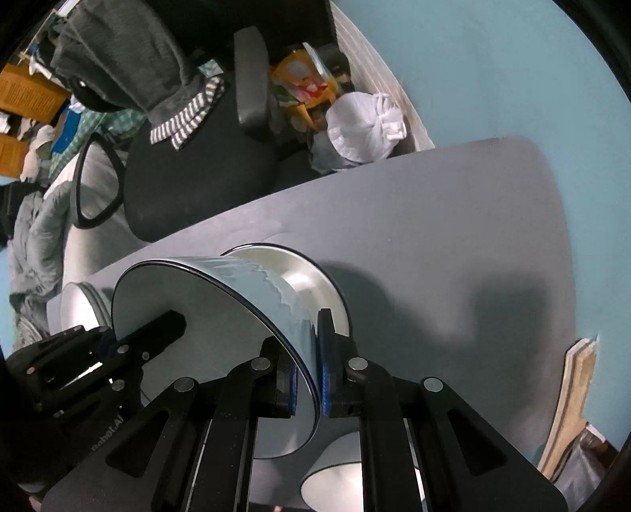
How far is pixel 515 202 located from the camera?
0.16 metres

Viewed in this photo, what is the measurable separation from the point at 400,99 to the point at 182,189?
0.55 meters

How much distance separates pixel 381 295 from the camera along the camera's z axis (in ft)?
0.60

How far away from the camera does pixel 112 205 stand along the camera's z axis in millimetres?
489

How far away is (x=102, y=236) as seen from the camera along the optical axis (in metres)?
0.72

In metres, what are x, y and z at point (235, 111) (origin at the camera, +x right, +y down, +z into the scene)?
(-0.171, -0.315, 0.449)

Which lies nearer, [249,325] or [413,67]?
[249,325]

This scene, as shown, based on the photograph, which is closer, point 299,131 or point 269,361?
point 269,361

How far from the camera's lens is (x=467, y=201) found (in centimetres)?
16.9

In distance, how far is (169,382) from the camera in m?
0.11

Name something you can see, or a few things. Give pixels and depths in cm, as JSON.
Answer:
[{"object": "bowl", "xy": [220, 316], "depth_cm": 13.5}]

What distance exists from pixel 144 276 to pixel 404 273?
171 mm

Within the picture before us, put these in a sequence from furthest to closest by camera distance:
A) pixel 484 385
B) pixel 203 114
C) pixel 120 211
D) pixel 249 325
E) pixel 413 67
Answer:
pixel 120 211, pixel 203 114, pixel 413 67, pixel 484 385, pixel 249 325

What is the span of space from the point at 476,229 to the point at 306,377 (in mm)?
174

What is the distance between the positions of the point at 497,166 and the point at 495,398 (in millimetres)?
214

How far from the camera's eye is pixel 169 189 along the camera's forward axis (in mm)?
482

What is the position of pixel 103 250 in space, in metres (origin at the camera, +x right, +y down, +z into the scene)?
(-0.843, -0.023, 0.712)

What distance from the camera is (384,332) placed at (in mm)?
182
